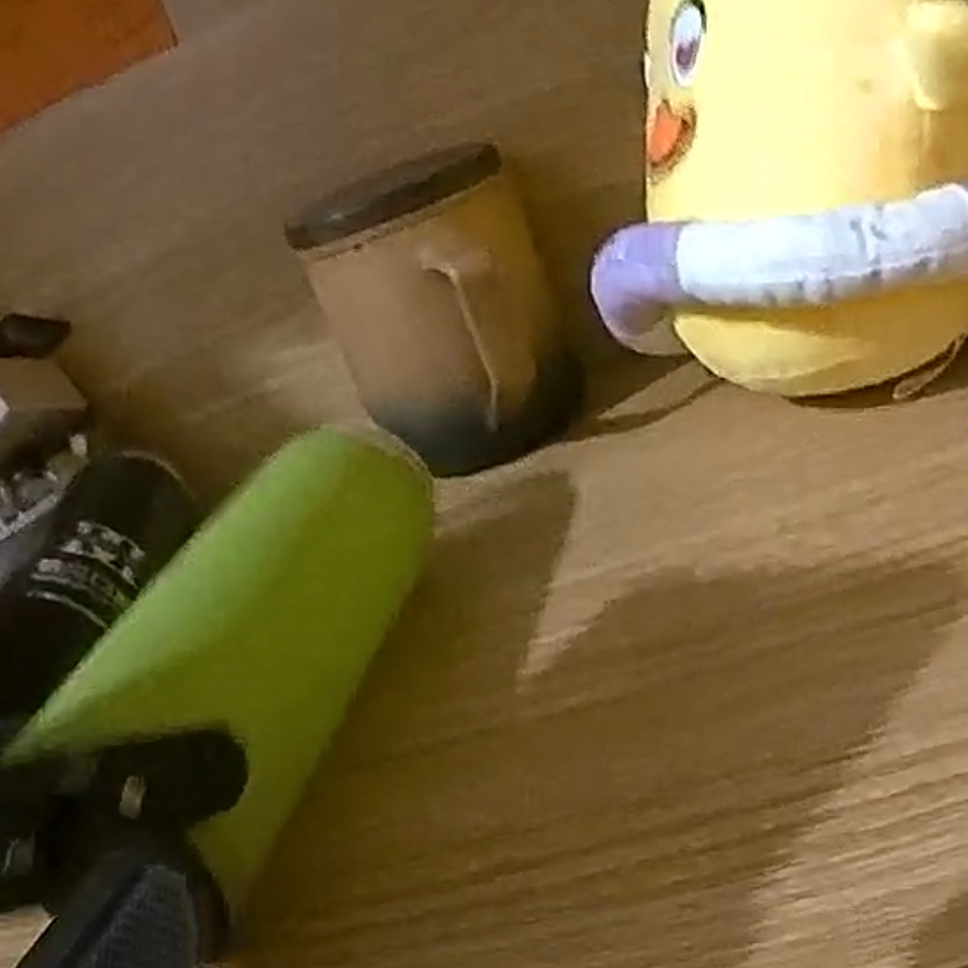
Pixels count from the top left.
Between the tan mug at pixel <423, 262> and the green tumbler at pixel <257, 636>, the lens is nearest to the green tumbler.
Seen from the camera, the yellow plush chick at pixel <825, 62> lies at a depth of 11.6 inches.
